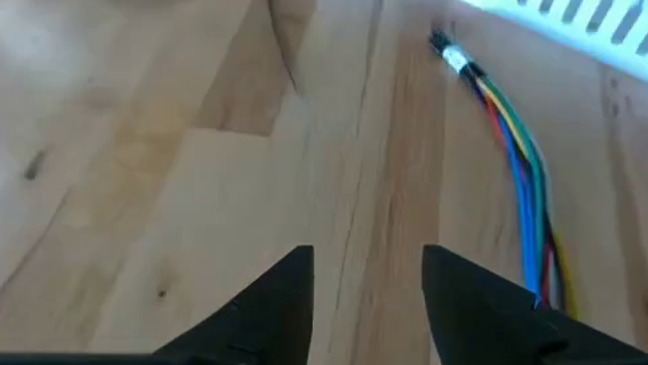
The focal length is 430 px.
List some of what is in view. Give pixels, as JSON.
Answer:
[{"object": "cables", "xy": [523, 162]}]

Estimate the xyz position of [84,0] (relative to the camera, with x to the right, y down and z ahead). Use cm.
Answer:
(-16.3, -12.4, 29.7)

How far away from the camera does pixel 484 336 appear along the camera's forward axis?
0.235 feet

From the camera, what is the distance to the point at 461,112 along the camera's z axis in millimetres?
231

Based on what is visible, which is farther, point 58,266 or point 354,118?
point 354,118

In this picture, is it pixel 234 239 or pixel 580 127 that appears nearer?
pixel 234 239

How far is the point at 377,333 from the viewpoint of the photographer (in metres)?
0.169

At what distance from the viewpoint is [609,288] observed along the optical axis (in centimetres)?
17.5

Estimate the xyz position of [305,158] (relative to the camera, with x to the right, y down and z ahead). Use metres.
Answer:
(-0.009, -0.012, 0.217)

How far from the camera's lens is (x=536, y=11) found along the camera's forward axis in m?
0.257

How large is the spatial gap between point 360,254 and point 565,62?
0.173m

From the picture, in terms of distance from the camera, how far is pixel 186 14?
0.935ft

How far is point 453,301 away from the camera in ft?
0.277

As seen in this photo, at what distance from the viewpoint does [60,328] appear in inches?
6.80

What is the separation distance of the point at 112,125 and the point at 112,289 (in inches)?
3.73

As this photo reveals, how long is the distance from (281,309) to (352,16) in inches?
9.66

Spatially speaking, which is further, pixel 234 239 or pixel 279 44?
pixel 279 44

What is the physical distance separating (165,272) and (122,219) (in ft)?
0.119
